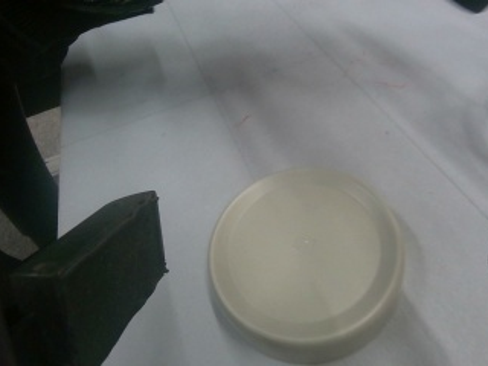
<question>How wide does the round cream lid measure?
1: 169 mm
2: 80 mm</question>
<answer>2</answer>
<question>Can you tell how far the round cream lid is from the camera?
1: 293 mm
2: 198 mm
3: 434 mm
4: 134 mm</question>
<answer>4</answer>
